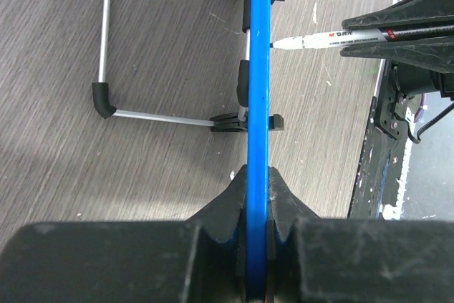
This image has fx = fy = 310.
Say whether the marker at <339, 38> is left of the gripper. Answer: No.
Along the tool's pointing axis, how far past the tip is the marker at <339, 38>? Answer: Along the gripper's pointing direction, the marker at <339, 38> lies ahead of the fingertips by 9.5 centimeters.
